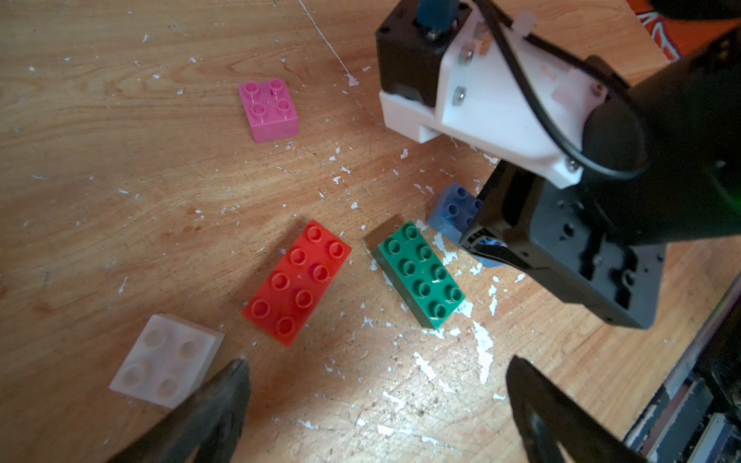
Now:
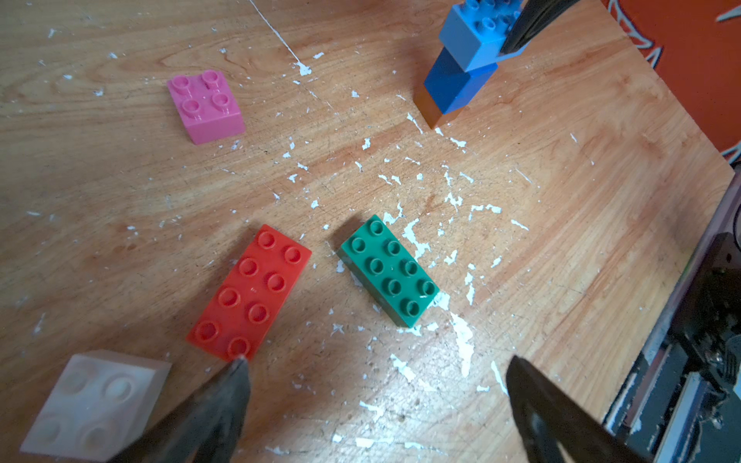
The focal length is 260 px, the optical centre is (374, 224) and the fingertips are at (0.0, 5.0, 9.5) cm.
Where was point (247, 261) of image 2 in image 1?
[297, 251]
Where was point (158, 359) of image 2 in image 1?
[214, 328]
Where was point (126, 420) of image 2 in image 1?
[189, 376]
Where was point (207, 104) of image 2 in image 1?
[271, 108]
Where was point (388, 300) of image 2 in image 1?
[417, 300]
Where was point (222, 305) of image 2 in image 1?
[274, 287]
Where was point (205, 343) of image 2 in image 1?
[257, 318]
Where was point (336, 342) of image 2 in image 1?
[366, 334]
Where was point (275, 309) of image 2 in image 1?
[318, 296]
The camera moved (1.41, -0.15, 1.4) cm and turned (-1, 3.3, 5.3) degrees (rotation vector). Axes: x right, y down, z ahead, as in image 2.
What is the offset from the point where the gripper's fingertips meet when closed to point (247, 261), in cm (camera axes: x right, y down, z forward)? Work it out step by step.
Match in image 1: (297, 251)
Lens distortion: small
With the camera's turn undone = (297, 251) rotated by (1, -3.3, -5.3) degrees = (283, 255)
Parallax in x = 283 - 247 = 36 px
Pixels from centre = 283 - 374 = -91 px
Depth = (focal length × move right - pixels from centre × move ahead) / parallax = (260 × 1.41 - (-91) × 1.4) / 36 = (366.6 - (-127.4)) / 36 = 494 / 36 = 13.7 cm
Right of the camera = (x - centre x) × depth / focal length = (247 - 374) × 13.7 / 260 = -6.7 cm
Down from the camera = (y - centre y) × depth / focal length = (261 - 224) × 13.7 / 260 = 1.9 cm
From the fingertips = (right, down, depth) - fingertips = (-6.7, 1.9, 13.7) - (0.0, 5.0, 9.5) = (-6.7, -3.1, 4.2) cm
Would closing now pinch that exact spot? no
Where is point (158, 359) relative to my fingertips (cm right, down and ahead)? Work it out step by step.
Match in image 1: (214, 328)
Lens distortion: small
With the camera's turn undone = (214, 328) rotated by (1, -3.3, -5.3) degrees = (204, 342)
Parallax in x = 204 - 158 = 46 px
Pixels from centre = 204 - 374 = -170 px
Depth = (focal length × move right - pixels from centre × move ahead) / parallax = (260 × 1.41 - (-170) × 1.4) / 46 = (366.6 - (-238)) / 46 = 604.6 / 46 = 13.1 cm
Right of the camera ≈ -10.9 cm
Down from the camera ≈ 6.4 cm
From the fingertips = (right, down, depth) - fingertips = (-10.9, 6.4, 13.1) - (0.0, 5.0, 9.5) = (-10.9, 1.4, 3.6) cm
Would closing now pinch that exact spot? no
